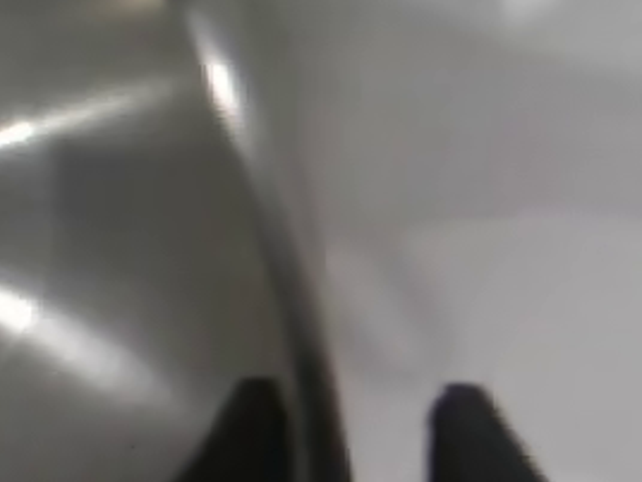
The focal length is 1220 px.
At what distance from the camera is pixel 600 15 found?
19.6 centimetres

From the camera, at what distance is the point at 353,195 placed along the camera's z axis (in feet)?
0.709

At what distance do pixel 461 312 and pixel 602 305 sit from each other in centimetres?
2.5

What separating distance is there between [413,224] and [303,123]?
26 millimetres

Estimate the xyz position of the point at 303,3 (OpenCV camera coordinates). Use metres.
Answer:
(-0.003, -0.041, 0.209)

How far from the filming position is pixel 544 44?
0.655 ft

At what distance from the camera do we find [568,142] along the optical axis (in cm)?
20.3

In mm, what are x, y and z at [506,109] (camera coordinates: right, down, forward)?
(31, -22, 204)

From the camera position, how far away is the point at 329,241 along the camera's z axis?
220 mm

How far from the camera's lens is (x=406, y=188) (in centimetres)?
21.3

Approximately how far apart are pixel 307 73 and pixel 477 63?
30 mm

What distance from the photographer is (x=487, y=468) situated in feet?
0.336

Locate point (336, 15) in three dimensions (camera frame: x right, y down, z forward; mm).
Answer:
(3, -39, 208)

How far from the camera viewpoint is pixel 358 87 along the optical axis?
210 mm

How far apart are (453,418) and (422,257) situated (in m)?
0.104

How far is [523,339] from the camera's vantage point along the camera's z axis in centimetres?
21.5
